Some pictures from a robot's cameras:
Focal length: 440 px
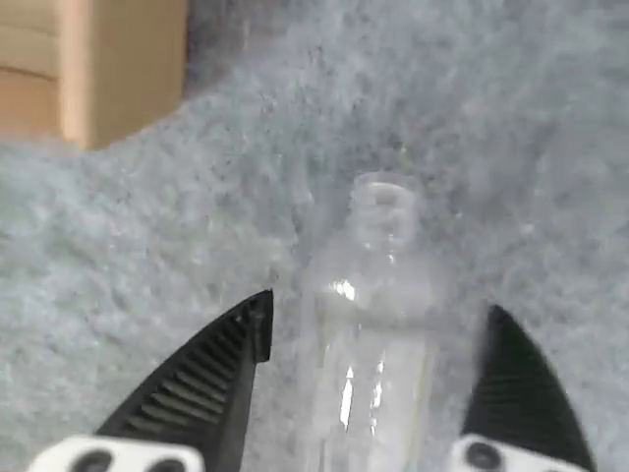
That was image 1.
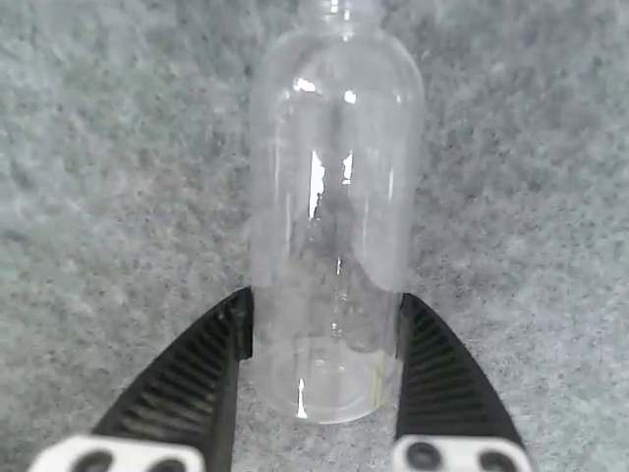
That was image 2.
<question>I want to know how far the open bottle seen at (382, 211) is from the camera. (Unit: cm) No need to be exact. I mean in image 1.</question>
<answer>14</answer>
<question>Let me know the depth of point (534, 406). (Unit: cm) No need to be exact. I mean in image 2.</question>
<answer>17</answer>
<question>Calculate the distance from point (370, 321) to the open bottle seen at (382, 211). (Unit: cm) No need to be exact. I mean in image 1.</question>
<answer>4</answer>
